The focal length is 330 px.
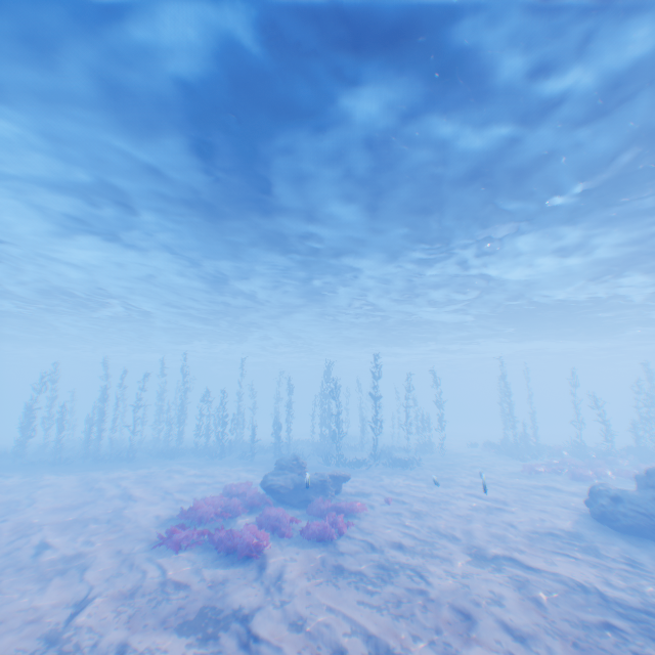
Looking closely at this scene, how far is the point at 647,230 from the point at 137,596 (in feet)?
80.3

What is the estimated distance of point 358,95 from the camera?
9086mm

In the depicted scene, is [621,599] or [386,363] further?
[386,363]

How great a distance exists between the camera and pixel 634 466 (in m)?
21.6

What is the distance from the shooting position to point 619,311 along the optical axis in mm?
30328

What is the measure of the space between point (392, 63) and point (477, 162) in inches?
198

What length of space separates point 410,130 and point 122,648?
14265 mm

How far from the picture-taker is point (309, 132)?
10.3 m

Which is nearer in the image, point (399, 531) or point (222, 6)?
point (222, 6)

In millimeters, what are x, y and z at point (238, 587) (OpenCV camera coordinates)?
(-2153, 6335, 7965)

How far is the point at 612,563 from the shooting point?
9281 millimetres

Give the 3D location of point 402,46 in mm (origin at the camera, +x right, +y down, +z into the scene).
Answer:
(1798, -6715, 7828)

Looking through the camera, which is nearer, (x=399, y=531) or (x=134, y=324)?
(x=399, y=531)

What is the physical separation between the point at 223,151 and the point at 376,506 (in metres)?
15.2

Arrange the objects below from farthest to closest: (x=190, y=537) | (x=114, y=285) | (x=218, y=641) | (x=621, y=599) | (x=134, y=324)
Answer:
(x=134, y=324)
(x=114, y=285)
(x=190, y=537)
(x=621, y=599)
(x=218, y=641)

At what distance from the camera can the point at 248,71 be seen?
8430 millimetres

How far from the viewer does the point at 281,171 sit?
1209cm

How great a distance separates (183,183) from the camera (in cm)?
1280

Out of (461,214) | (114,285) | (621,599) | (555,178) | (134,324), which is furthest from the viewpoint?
(134,324)

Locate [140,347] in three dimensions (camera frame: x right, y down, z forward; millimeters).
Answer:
(-29692, 3173, 52062)

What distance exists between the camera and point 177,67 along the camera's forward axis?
8.34 meters

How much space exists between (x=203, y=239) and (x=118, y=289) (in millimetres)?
12236

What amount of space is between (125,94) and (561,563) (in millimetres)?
17950
